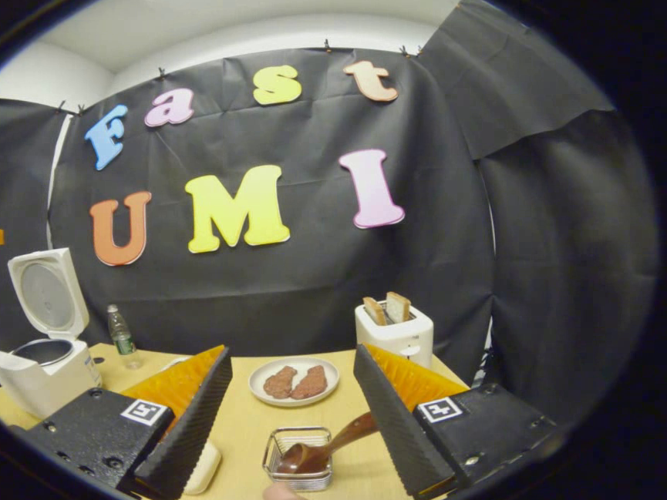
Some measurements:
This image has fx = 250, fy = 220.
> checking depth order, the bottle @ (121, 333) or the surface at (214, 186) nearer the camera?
The bottle @ (121, 333)
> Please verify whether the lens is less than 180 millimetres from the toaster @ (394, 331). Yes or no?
No
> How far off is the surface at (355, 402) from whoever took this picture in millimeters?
392 millimetres
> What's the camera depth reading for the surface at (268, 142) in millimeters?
783 millimetres
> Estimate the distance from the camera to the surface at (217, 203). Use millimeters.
757 millimetres
